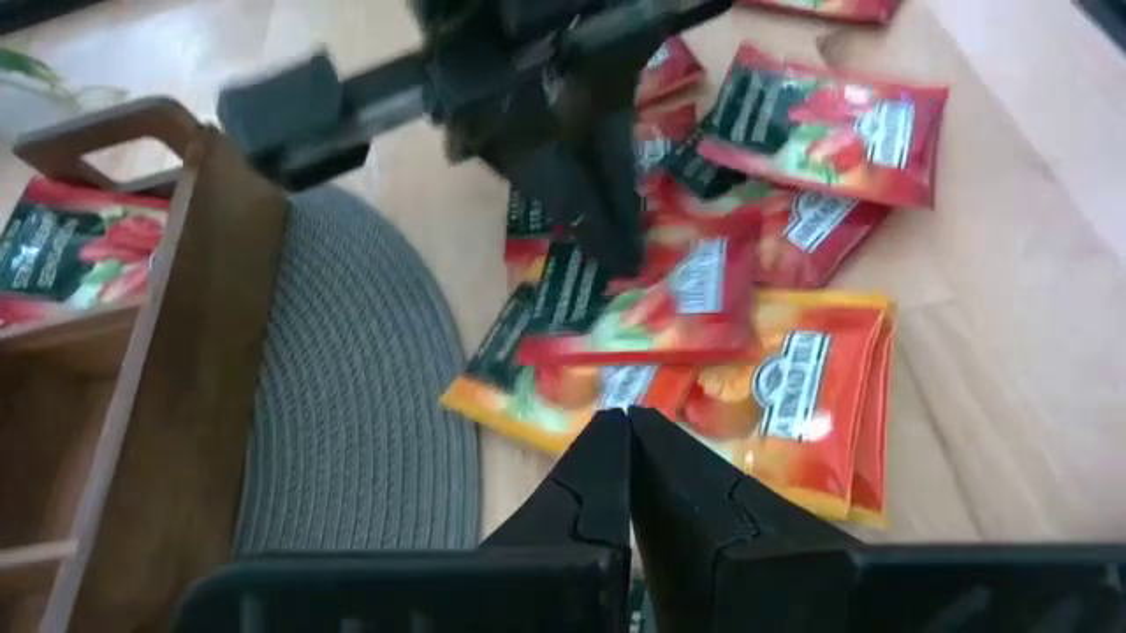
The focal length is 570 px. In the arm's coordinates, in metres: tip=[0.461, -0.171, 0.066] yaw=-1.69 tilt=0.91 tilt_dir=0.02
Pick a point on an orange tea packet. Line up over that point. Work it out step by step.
Orange tea packet: at (771, 410)
Where the gripper would land: (647, 505)
Offset right in the image: about 0.036 m
Offset up in the image: about 0.019 m
Image right, in the arm's axes = (cos(yaw), sin(yaw)) = (cos(-1.69), sin(-1.69)) = (-0.119, -0.993)
Image up, in the arm's axes = (-sin(yaw), cos(yaw)) = (0.993, -0.119)
Move = offset right * image right + offset up * image up = 0.036 * (-0.119, -0.993) + 0.019 * (0.993, -0.119) = (0.015, -0.038) m
New position = tip + move = (0.461, -0.171) + (0.015, -0.038) = (0.476, -0.209) m
Length of the move = sqrt(0.015^2 + (-0.038)^2) = 0.041 m
Lined up to begin with (within 0.02 m)? 0.041 >= 0.02, so no
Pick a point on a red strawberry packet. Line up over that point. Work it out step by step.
Red strawberry packet: at (80, 240)
Where the gripper would land: (647, 505)
Offset right in the image: about -0.206 m
Offset up in the image: about 0.101 m
Image right, in the arm's axes = (cos(yaw), sin(yaw)) = (cos(-1.69), sin(-1.69)) = (-0.119, -0.993)
Image up, in the arm's axes = (-sin(yaw), cos(yaw)) = (0.993, -0.119)
Move = offset right * image right + offset up * image up = -0.206 * (-0.119, -0.993) + 0.101 * (0.993, -0.119) = (0.125, 0.193) m
New position = tip + move = (0.461, -0.171) + (0.125, 0.193) = (0.586, 0.022) m
Length of the move = sqrt(0.125^2 + 0.193^2) = 0.230 m
Lined up to begin with (within 0.02 m)? 0.230 >= 0.02, so no
